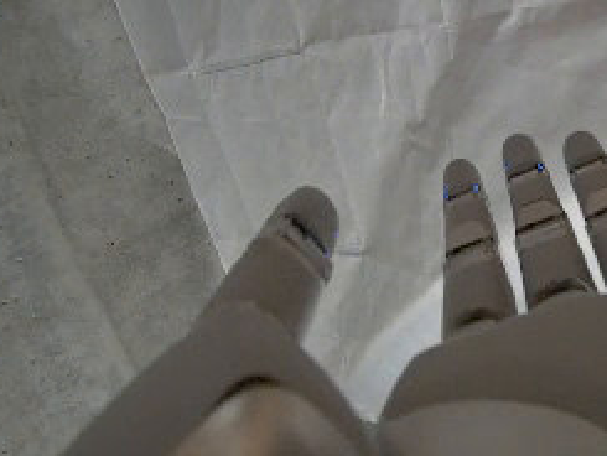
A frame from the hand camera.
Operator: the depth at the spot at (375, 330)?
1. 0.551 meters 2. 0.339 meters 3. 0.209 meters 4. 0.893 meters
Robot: 4. 0.893 meters
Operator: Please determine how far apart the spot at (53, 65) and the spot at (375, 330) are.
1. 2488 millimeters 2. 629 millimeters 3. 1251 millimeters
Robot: 2. 629 millimeters
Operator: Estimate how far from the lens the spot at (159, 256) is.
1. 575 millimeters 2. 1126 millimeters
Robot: 2. 1126 millimeters
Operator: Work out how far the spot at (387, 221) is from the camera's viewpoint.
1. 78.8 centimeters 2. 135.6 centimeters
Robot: 1. 78.8 centimeters
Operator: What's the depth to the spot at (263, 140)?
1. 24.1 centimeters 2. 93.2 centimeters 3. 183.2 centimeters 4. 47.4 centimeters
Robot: 2. 93.2 centimeters
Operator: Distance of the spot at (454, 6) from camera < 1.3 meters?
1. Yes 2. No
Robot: 1. Yes
